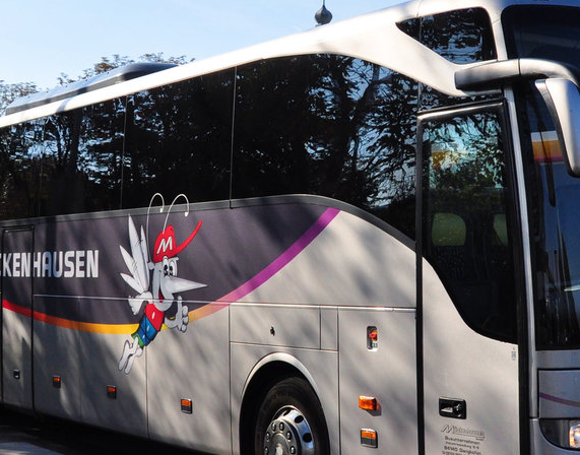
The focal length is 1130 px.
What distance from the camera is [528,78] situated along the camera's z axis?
19.5 ft

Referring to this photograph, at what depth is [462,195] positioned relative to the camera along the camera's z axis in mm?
6338

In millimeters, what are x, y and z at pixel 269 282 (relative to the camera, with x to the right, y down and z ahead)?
(-140, 390, 8040)

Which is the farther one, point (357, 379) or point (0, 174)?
point (0, 174)

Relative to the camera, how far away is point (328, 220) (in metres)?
7.42

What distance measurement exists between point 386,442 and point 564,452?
4.40 ft

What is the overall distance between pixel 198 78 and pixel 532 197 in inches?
162

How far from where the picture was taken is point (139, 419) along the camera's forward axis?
9826mm

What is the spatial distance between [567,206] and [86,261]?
5957 mm

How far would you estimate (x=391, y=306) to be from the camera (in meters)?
6.81

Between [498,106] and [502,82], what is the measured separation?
151mm

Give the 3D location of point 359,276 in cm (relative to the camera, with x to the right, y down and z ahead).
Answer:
(44, 31, 712)

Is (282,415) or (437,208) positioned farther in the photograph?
(282,415)

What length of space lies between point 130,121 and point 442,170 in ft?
14.5

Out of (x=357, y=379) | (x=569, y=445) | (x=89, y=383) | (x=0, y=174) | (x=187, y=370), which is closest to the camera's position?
(x=569, y=445)

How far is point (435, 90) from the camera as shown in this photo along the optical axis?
21.7 feet

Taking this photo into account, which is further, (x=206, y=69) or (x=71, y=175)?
(x=71, y=175)

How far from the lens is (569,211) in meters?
5.91

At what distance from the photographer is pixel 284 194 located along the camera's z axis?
7910 mm

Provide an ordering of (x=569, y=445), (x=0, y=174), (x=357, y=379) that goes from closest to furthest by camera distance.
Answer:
1. (x=569, y=445)
2. (x=357, y=379)
3. (x=0, y=174)

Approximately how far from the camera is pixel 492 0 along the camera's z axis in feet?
20.7

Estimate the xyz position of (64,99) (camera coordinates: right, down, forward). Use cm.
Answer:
(-236, -136, 1210)

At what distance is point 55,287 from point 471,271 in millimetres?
6150
